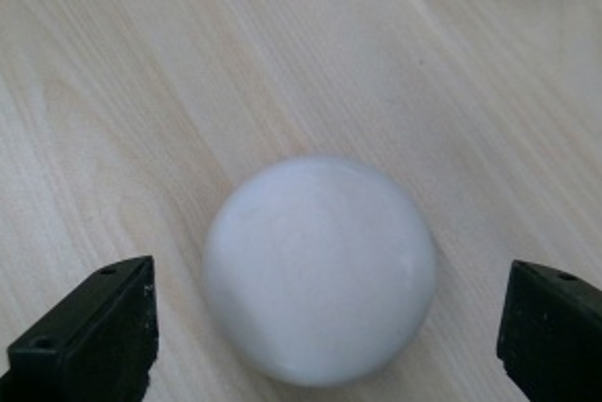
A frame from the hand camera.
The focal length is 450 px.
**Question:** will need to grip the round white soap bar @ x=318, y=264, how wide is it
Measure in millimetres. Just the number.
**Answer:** 62

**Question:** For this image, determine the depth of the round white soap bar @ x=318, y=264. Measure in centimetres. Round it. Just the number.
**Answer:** 12

